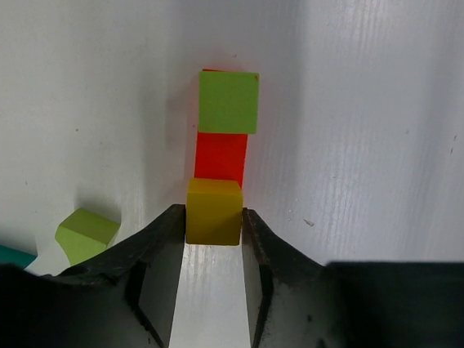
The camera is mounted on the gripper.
**Question:** the move from the red block at (x=220, y=152) to the yellow block at (x=214, y=201) in camera left/right, up/down, forward/back?
Options: left by 0.2 cm, up by 2.3 cm, back by 1.8 cm | left by 0.2 cm, down by 2.3 cm, back by 1.8 cm
**Answer:** left by 0.2 cm, down by 2.3 cm, back by 1.8 cm

**Question:** Is the width of the green cube at (x=229, y=94) larger than 1 cm?
Options: Yes | No
**Answer:** Yes

**Question:** In the wrist camera image, which vertical direction is the green cube at (x=229, y=94) from the red block at (x=220, y=152)? Reply with down or up.
Options: down | up
**Answer:** up

